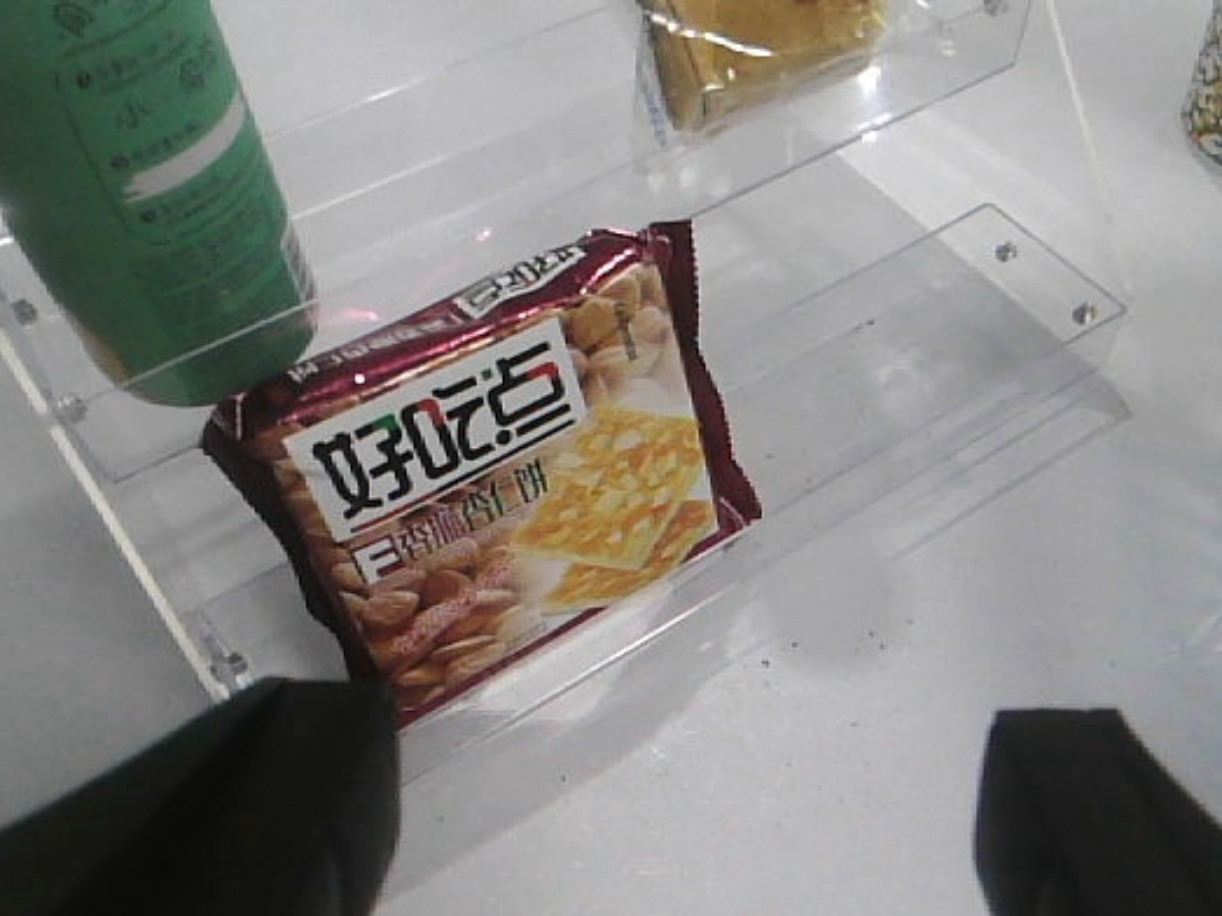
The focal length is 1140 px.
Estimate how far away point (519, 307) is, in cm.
31.8
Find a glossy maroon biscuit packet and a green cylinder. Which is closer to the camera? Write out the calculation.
Glossy maroon biscuit packet: at (484, 456), depth ≈ 32.4 cm
Green cylinder: at (134, 176), depth ≈ 26.8 cm
Comparison: 26.8 < 32.4
Closer: green cylinder
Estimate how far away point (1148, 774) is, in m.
0.097
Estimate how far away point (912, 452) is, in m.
0.448
